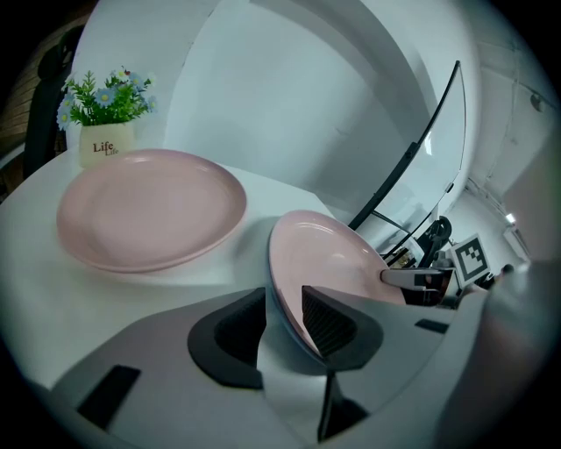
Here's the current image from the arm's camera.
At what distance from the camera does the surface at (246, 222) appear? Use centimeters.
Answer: Around 21.3 centimeters
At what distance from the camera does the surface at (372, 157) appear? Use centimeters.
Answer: Around 66.1 centimeters
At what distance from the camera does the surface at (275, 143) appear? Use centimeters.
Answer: Around 48.9 centimeters
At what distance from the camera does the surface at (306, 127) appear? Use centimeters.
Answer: Around 47.5 centimeters
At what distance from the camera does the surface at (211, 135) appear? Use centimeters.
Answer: Around 39.1 centimeters
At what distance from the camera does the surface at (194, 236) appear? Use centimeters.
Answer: Around 14.1 centimeters
